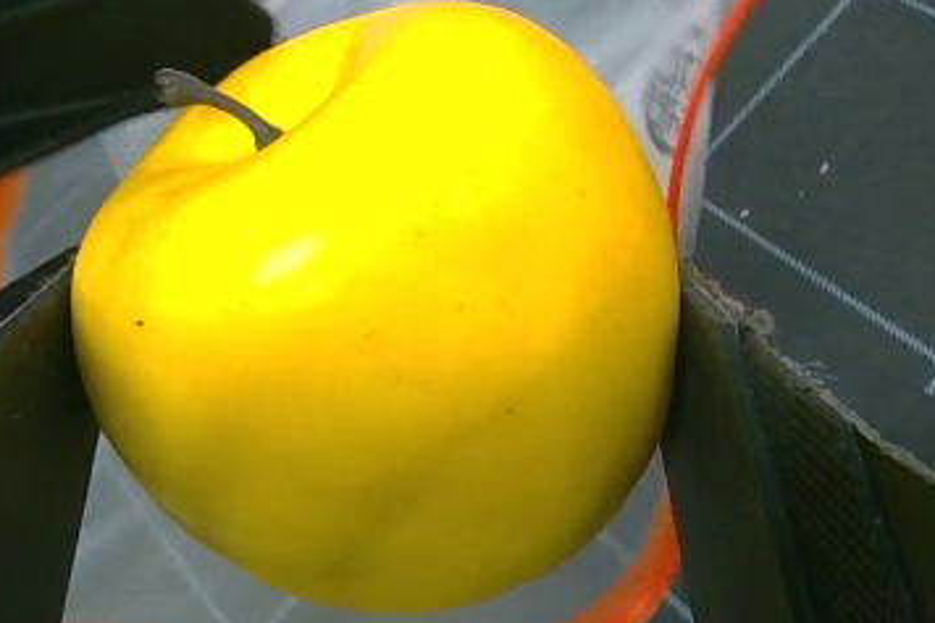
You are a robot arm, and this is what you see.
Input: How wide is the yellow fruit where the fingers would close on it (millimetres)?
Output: 68
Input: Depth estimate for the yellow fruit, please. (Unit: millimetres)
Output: 101
